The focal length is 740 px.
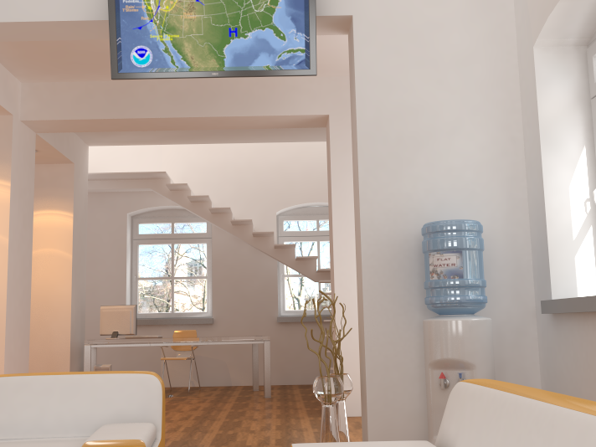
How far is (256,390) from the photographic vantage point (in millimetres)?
10108

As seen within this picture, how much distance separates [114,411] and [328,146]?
15.2 feet

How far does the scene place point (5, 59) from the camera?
22.5ft

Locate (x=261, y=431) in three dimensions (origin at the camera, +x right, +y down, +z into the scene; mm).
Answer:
(-307, 1745, 6250)

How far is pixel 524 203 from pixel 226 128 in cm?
387

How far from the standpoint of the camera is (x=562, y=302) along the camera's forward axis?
4245 mm

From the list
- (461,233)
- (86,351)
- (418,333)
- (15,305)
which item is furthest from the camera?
(86,351)

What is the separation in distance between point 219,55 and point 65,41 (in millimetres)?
2187

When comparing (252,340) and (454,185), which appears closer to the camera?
(454,185)

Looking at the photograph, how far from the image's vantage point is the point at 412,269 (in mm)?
4903

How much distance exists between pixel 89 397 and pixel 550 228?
290 centimetres

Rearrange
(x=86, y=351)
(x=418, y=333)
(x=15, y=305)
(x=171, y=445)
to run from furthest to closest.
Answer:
(x=86, y=351), (x=15, y=305), (x=171, y=445), (x=418, y=333)

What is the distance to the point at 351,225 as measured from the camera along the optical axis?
292 inches

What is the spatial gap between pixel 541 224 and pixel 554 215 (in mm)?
114

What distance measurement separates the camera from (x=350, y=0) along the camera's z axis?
16.9ft

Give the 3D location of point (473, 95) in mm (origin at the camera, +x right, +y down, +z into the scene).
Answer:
(1192, -875, 5074)

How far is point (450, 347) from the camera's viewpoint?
4.40 meters

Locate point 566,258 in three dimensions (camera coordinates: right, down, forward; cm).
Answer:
(165, 21, 463)

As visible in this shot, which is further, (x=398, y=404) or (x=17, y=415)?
(x=398, y=404)

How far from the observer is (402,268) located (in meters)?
4.90

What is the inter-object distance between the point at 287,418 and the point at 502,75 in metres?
3.78

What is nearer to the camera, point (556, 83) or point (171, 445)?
point (556, 83)

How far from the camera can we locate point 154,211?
11709 millimetres
